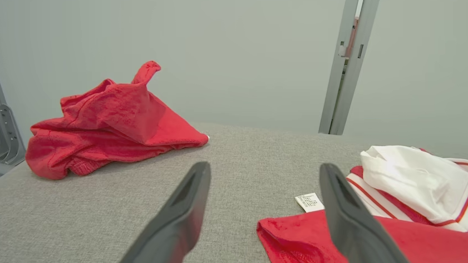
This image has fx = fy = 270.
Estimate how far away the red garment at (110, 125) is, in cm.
33.7
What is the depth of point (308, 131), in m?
0.82
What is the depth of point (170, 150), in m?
0.39
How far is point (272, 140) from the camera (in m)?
0.45
